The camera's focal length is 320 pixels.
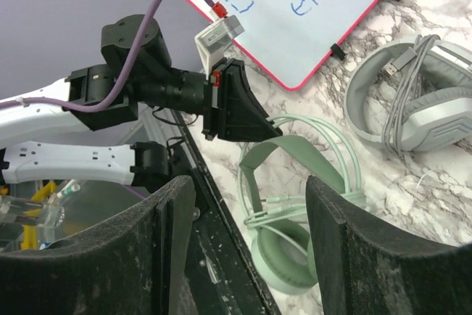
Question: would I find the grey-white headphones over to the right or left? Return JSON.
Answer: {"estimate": "right"}

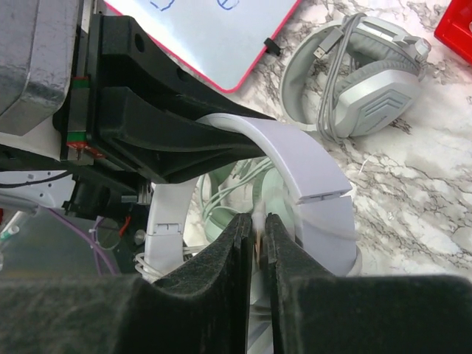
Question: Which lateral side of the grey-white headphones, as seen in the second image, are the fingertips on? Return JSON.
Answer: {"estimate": "left"}

